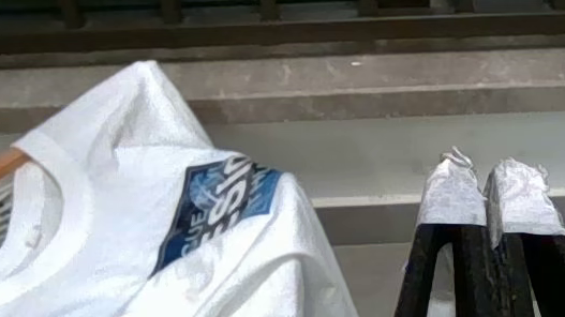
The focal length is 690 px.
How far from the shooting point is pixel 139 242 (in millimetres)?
616

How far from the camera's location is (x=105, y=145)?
71.0cm

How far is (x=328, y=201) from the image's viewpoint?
3.281 ft

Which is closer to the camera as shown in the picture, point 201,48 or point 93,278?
point 93,278

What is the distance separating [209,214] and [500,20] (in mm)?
485

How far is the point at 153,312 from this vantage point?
51.5 cm

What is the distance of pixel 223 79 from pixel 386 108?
0.210 meters

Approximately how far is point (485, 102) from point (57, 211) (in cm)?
49.8

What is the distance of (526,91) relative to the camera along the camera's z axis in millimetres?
830

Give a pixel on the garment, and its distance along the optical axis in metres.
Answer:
[143,303], 0.526 metres

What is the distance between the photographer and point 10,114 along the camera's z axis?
93.7cm

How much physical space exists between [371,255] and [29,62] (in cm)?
52.1

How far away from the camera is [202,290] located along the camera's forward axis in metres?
0.506

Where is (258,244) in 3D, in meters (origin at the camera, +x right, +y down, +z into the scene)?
(-0.014, 0.059, 0.488)

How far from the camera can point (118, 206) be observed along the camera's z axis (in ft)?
2.148

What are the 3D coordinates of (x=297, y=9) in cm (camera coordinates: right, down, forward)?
(2.4, -19.5, 93.5)

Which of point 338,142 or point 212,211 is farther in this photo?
point 338,142
